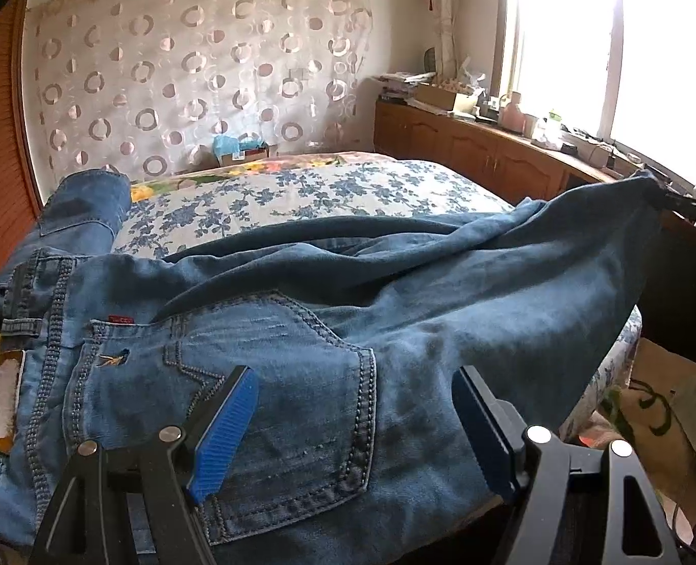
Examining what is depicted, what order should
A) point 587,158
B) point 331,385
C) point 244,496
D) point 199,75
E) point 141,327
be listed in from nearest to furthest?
point 244,496 < point 331,385 < point 141,327 < point 587,158 < point 199,75

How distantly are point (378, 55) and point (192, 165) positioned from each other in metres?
1.517

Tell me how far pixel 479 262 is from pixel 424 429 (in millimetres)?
143

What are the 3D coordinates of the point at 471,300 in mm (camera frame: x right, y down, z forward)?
(83, 12, 201)

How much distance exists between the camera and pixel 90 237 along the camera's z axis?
0.785ft

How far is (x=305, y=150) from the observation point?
2.060 meters

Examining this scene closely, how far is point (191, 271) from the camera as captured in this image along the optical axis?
0.204 meters

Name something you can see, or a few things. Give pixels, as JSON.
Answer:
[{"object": "bag", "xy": [668, 408]}]

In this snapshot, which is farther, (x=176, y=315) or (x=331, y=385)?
(x=176, y=315)

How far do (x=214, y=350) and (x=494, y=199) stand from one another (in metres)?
0.453

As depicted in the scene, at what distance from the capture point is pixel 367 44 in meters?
1.752

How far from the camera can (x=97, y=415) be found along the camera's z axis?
10.9cm

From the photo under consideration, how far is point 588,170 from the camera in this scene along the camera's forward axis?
1.016 m

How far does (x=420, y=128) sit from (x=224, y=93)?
1266 mm

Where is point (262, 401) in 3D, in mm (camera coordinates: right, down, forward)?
(-40, 54, 134)

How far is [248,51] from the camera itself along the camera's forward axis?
1.514 meters

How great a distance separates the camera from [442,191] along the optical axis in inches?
17.58
